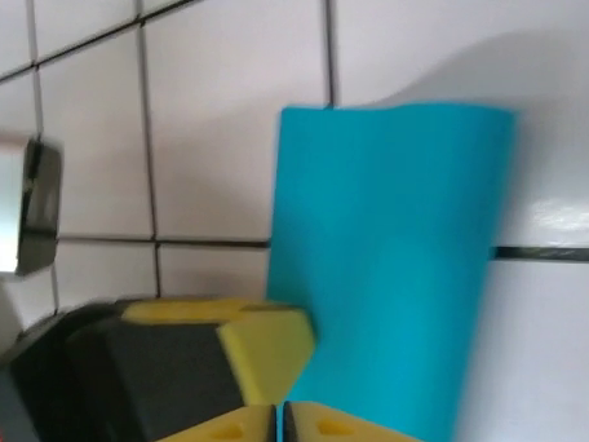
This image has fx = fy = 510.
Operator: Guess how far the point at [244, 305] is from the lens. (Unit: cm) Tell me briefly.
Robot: The camera is 18.5 cm from the point at [244, 305].
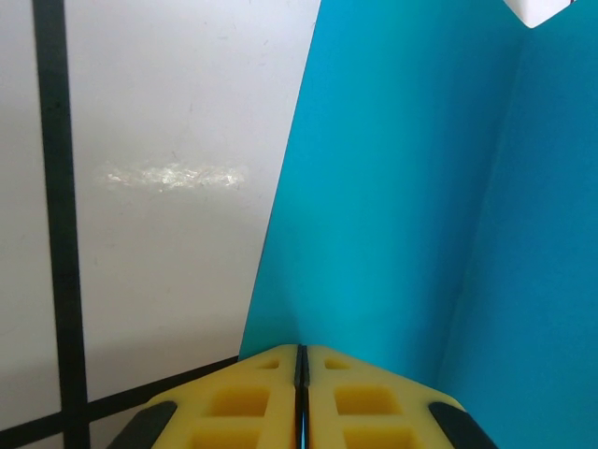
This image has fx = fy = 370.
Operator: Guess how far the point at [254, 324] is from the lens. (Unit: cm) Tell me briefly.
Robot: The camera is 8.5 cm from the point at [254, 324].
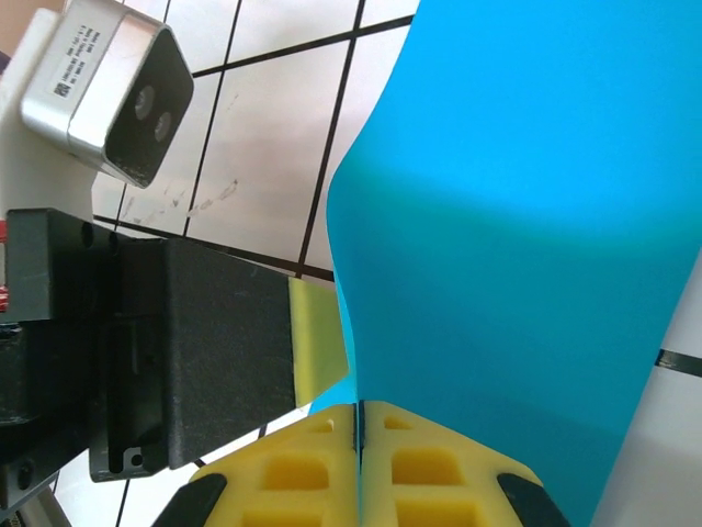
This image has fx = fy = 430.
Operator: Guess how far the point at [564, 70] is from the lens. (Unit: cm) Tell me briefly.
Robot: The camera is 11.8 cm from the point at [564, 70].
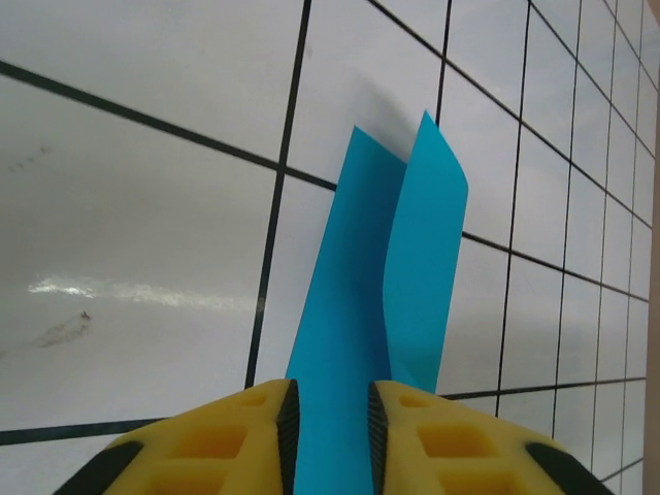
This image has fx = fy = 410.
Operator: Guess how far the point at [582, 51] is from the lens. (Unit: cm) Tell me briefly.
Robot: The camera is 38.9 cm from the point at [582, 51].
